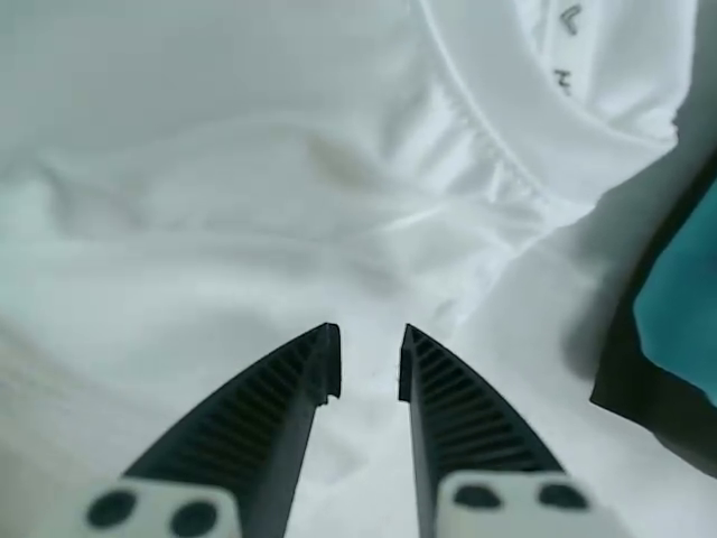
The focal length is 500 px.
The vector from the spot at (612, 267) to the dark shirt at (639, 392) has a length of 39 mm.
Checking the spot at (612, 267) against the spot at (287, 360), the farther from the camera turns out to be the spot at (612, 267).
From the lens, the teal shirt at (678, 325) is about 131 mm away.
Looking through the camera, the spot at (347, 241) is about 154 mm away.
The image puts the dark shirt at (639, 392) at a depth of 145 mm.
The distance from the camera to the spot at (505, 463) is 84 mm.
